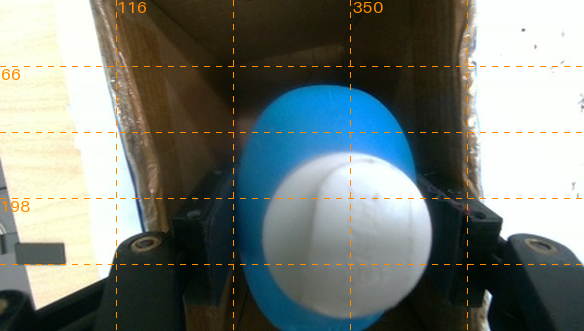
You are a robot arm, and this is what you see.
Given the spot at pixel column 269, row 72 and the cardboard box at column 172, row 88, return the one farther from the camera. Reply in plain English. Comparing the spot at pixel column 269, row 72 with the cardboard box at column 172, row 88, the object at greater depth is the spot at pixel column 269, row 72.
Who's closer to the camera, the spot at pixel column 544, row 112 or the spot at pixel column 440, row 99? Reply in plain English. Between the spot at pixel column 544, row 112 and the spot at pixel column 440, row 99, the lens is nearest to the spot at pixel column 440, row 99.
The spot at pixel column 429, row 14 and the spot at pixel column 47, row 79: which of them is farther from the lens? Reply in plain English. Of the spot at pixel column 429, row 14 and the spot at pixel column 47, row 79, the one farther from the camera is the spot at pixel column 47, row 79.
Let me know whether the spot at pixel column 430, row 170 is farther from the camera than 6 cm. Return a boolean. True
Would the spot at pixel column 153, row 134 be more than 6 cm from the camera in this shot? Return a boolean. True
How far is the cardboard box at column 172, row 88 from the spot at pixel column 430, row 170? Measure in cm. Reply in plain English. Measured in 3D, the distance from the cardboard box at column 172, row 88 to the spot at pixel column 430, row 170 is 9.4 cm.
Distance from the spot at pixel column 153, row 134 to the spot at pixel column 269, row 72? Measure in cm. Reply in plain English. The spot at pixel column 269, row 72 and the spot at pixel column 153, row 134 sit about 15.9 cm from each other.
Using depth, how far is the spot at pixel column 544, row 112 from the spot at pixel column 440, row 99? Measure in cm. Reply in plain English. Going straight from the spot at pixel column 544, row 112 to the spot at pixel column 440, row 99 covers 22.2 cm.
